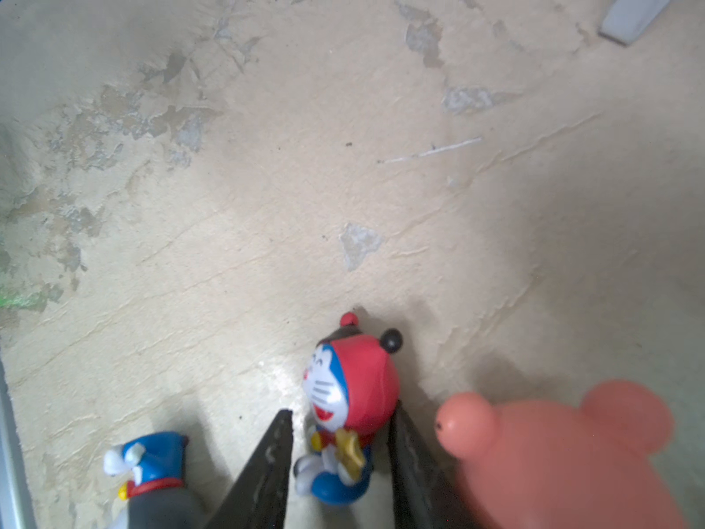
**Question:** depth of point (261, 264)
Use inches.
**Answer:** 4.9

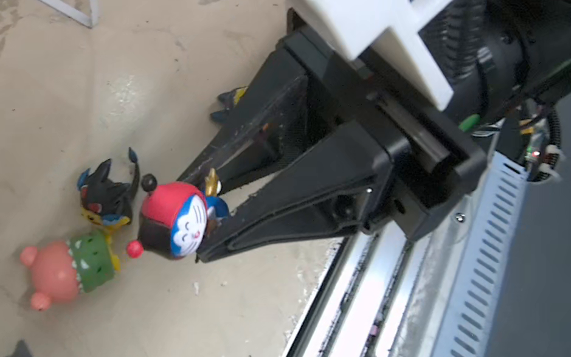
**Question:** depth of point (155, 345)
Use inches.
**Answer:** 12.0

